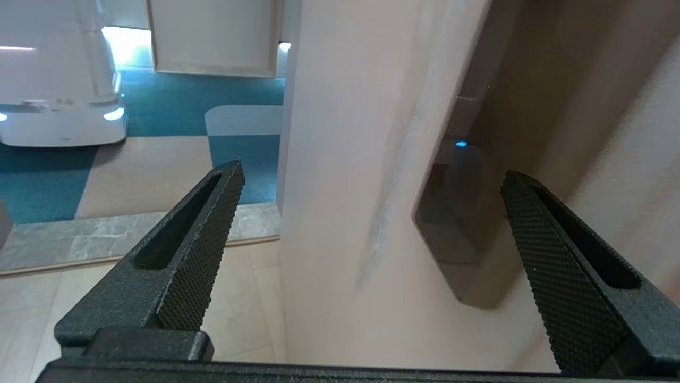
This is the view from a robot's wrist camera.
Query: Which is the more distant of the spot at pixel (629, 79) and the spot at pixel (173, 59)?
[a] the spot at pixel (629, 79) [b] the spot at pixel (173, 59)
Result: [b]
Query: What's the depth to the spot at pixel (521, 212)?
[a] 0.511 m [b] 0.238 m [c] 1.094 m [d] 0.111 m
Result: [d]
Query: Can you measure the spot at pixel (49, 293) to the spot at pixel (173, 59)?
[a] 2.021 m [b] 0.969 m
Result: [a]
